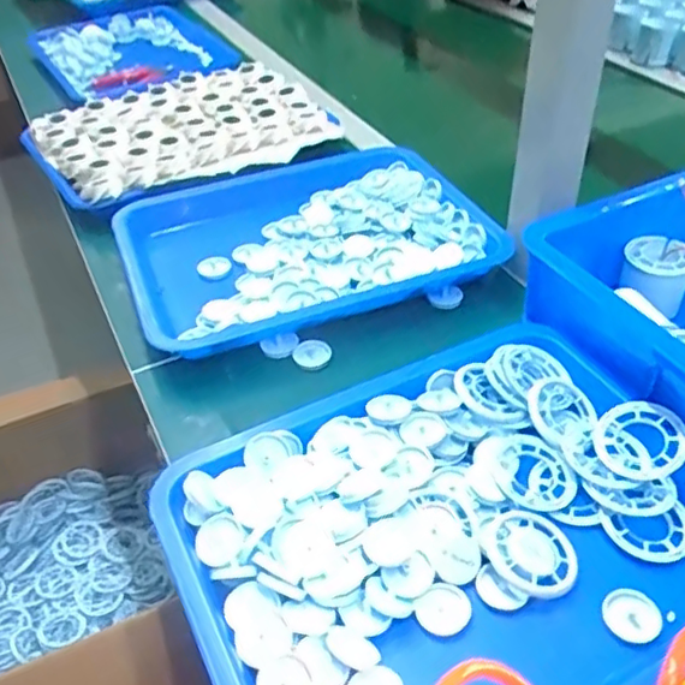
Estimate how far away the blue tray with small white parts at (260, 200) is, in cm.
70.8
